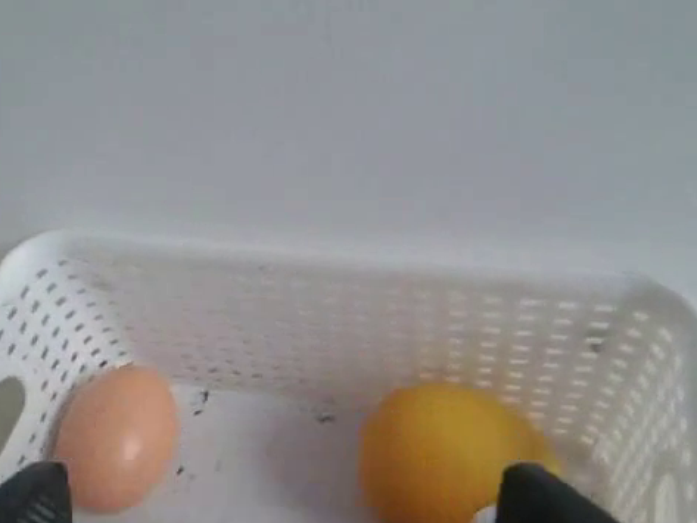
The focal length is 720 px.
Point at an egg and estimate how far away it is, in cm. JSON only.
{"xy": [118, 429], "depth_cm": 25.7}
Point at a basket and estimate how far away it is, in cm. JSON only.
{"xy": [279, 345], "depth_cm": 26.7}
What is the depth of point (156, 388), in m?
0.272
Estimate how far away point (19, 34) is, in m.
0.188
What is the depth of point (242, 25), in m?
0.173
